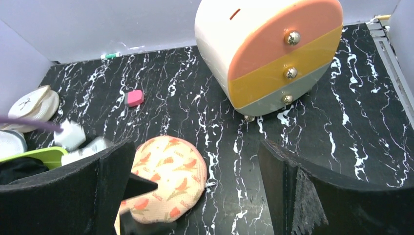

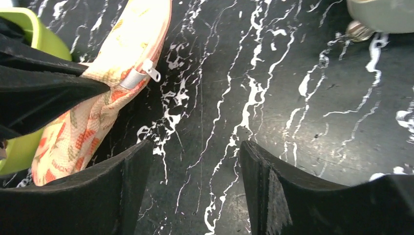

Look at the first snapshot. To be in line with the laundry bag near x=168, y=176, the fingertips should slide 6.7cm left.
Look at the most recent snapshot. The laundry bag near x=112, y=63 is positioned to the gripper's left.
